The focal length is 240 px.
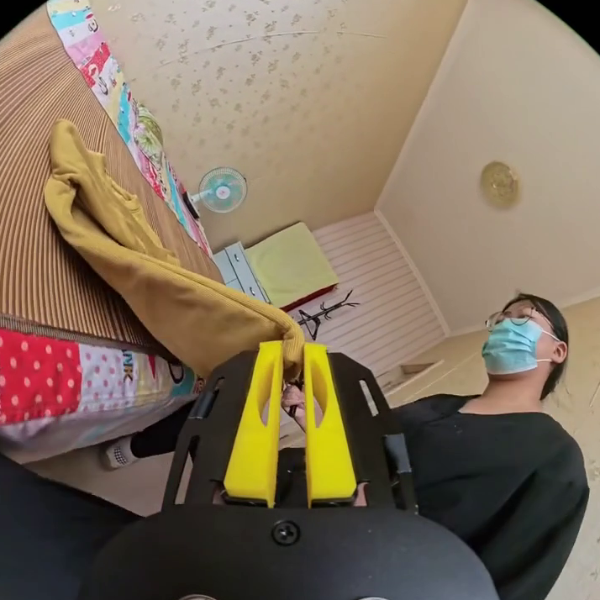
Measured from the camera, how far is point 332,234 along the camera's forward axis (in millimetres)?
3655

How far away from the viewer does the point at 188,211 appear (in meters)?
1.67

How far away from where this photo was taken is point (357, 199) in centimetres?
336.0

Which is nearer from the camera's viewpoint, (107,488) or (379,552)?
(379,552)

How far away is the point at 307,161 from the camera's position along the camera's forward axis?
2301 mm

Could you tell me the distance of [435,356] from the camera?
2557 mm

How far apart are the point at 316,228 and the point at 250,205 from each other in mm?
1364

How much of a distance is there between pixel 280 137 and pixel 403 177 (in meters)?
1.78

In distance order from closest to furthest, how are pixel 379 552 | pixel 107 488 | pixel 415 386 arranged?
pixel 379 552 → pixel 107 488 → pixel 415 386

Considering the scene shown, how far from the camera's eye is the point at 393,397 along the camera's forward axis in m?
1.92

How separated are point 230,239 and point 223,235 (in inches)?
5.45

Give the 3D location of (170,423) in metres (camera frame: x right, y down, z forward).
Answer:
(-0.468, 0.418, 0.687)

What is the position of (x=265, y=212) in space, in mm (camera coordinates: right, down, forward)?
(-396, -1056, 2762)

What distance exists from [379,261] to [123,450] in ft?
12.12

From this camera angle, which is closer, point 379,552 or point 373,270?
point 379,552

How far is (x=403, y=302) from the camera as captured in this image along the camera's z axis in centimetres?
341.5

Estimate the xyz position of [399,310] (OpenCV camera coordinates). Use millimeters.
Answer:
(1486, 118, 3380)

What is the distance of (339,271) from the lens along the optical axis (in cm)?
348.7

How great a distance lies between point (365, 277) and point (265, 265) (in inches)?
58.53

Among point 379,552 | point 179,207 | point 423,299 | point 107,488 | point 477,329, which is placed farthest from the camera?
point 423,299

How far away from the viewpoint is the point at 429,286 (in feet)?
10.99

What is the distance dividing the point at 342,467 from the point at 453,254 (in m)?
3.25

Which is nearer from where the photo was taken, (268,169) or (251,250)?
(268,169)
